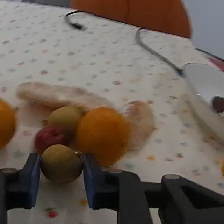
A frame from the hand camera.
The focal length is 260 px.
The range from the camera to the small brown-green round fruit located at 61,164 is 5.5 inches.
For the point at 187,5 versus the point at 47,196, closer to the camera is the point at 47,196.
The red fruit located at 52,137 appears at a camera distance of 7.0 inches.
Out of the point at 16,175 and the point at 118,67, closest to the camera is the point at 16,175.
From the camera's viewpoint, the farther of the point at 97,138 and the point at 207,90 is the point at 207,90.
